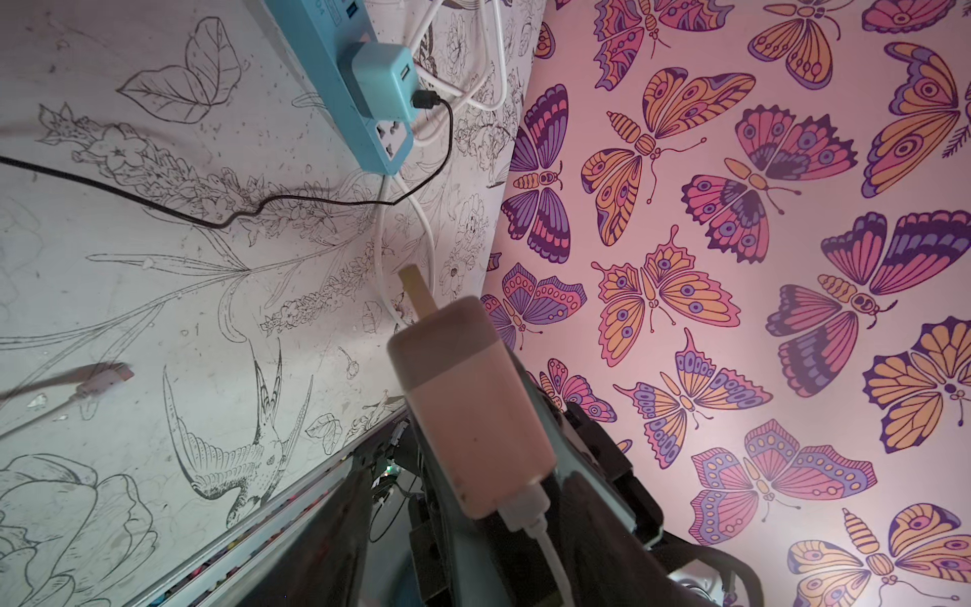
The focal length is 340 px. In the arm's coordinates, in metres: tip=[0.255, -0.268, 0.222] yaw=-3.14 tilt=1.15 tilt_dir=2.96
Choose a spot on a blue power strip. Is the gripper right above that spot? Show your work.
Blue power strip: pixel (321, 26)
Where the gripper would land: (77, 294)
Error right in the image ≈ 0.160 m
Error up in the image ≈ 0.098 m
Image right, in the arm's axes = (cos(yaw), sin(yaw)) = (cos(-3.14), sin(-3.14)) = (-1.000, -0.002)
Image up, in the arm's axes = (-sin(yaw), cos(yaw)) = (0.002, -1.000)
Move = error right * image right + error up * image up = 0.160 * (-1.000, -0.002) + 0.098 * (0.002, -1.000) = (-0.160, -0.098) m
Target = tip + move = (0.255, -0.268) + (-0.160, -0.098) = (0.095, -0.366) m
Distance to move = sqrt((-0.160)^2 + (-0.098)^2) = 0.188 m
Lined up (within 0.02 m)? 0.188 >= 0.02, so no
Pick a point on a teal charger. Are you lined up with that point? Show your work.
Teal charger: pixel (382, 64)
Where the gripper would land: (77, 294)
Error right in the image ≈ 0.168 m
Error up in the image ≈ 0.080 m
Image right, in the arm's axes = (cos(yaw), sin(yaw)) = (cos(-3.14), sin(-3.14)) = (-1.000, -0.002)
Image up, in the arm's axes = (-sin(yaw), cos(yaw)) = (0.002, -1.000)
Move = error right * image right + error up * image up = 0.168 * (-1.000, -0.002) + 0.080 * (0.002, -1.000) = (-0.168, -0.080) m
Target = tip + move = (0.255, -0.268) + (-0.168, -0.080) = (0.087, -0.348) m
Distance to move = sqrt((-0.168)^2 + (-0.080)^2) = 0.186 m
Lined up (within 0.02 m)? 0.186 >= 0.02, so no
